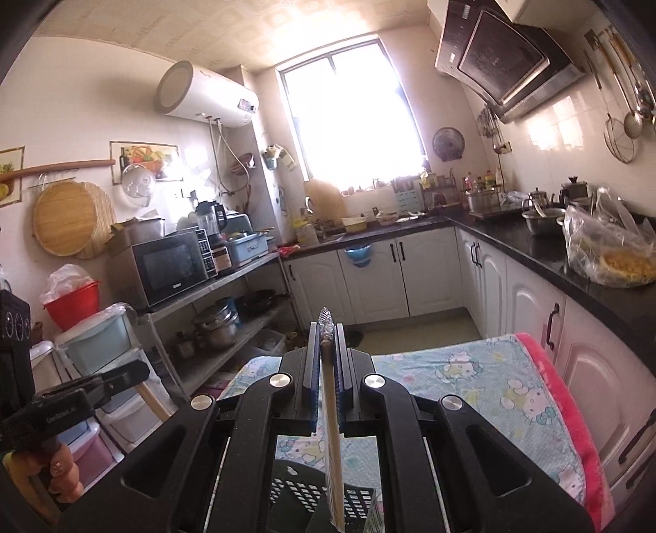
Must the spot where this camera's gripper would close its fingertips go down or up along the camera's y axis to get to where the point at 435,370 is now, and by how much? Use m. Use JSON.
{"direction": "down", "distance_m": 0.185}

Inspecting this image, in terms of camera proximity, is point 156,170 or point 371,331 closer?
point 156,170

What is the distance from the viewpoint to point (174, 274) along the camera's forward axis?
981 mm

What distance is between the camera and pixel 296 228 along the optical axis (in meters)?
2.276

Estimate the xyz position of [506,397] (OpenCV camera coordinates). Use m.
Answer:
(0.331, 0.235, 0.329)

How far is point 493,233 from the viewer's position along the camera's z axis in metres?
0.808

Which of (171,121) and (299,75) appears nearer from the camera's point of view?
(171,121)

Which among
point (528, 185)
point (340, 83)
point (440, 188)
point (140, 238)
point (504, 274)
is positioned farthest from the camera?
point (340, 83)

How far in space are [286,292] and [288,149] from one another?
1354mm

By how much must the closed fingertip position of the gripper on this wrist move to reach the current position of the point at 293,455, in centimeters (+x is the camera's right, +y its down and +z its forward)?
(-5.9, 29.6, 22.9)

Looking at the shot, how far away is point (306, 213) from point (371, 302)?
0.845 m

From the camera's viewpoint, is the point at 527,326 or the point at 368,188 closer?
the point at 527,326

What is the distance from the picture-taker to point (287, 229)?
7.402 feet

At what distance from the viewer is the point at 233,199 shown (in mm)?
1999

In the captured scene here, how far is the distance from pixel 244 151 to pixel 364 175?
1.105 m

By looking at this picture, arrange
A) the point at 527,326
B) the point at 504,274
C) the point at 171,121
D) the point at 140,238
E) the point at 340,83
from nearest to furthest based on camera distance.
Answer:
the point at 527,326
the point at 504,274
the point at 140,238
the point at 171,121
the point at 340,83

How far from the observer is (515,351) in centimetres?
42.9

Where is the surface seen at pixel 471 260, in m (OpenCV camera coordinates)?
(0.802, -0.051, 1.222)

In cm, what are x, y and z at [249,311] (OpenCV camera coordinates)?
(-51.6, 28.1, 163.9)

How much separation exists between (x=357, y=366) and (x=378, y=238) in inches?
63.11

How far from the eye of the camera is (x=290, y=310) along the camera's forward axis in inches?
74.39

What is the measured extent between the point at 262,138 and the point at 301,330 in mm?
1729

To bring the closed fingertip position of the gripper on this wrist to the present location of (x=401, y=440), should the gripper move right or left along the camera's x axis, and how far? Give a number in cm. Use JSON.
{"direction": "right", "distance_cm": 1.9}

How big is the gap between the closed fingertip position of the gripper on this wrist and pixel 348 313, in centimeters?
176.0

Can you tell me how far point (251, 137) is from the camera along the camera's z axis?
6.362 feet

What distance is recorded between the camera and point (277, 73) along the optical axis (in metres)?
2.029
